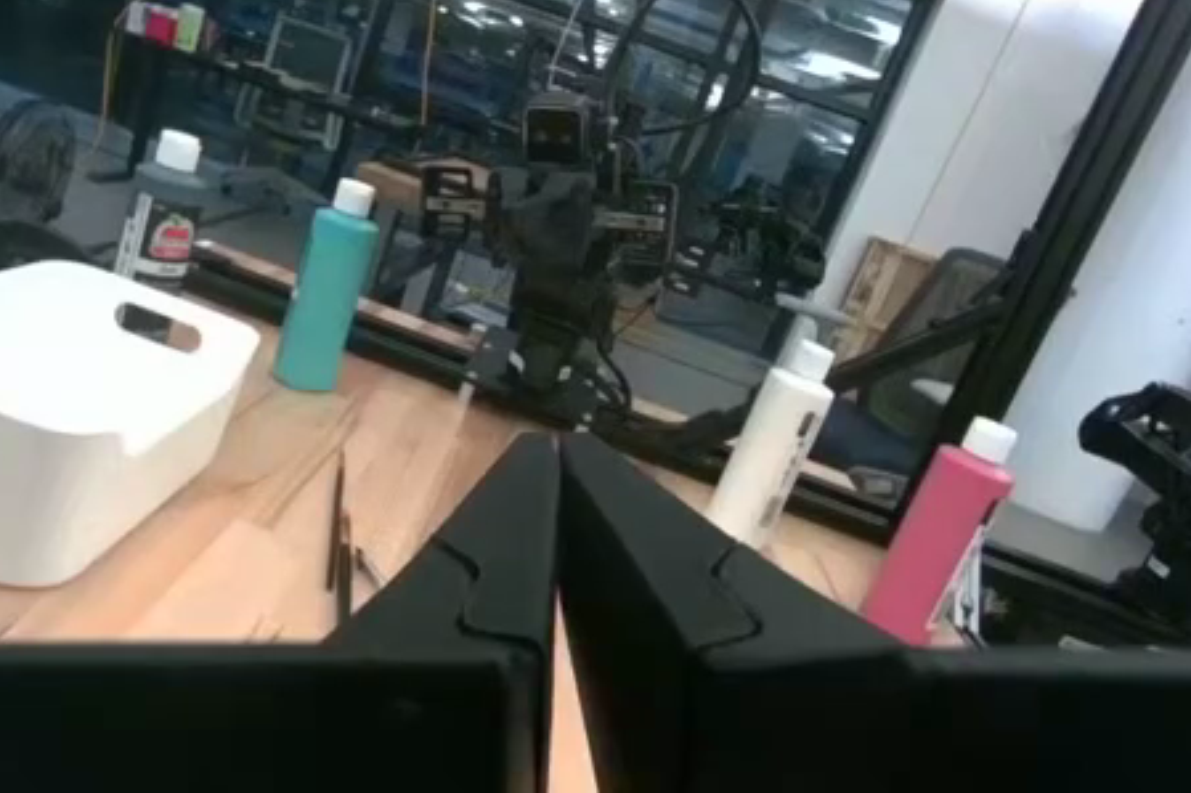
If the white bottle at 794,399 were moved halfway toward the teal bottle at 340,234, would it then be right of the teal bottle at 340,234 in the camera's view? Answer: yes
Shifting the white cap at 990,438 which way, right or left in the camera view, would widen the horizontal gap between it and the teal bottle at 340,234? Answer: right
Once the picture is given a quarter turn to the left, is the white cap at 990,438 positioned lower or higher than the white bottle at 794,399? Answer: higher
